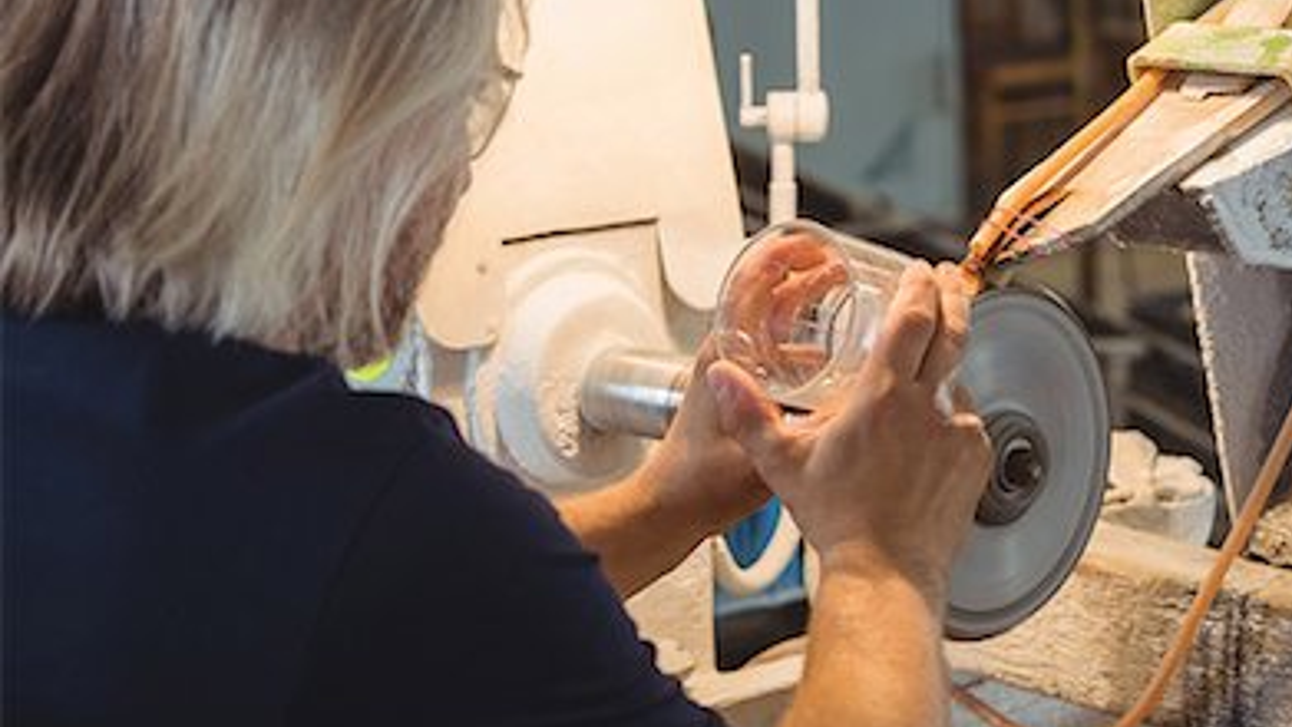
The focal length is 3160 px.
Distance of the polishing disc from the lens?
(1) 1.09 meters (2) 1.81 meters

(2)

Need the camera-distance difference: the wooden board at x=1234, y=117 minus the spot at x=355, y=143.
(1) 0.36 meters (2) 0.73 meters (3) 0.51 meters (4) 0.25 meters

(4)

Check which of the spot at x=279, y=328 and the metal bracket is farther from the camera.
(1) the metal bracket (2) the spot at x=279, y=328

(1)

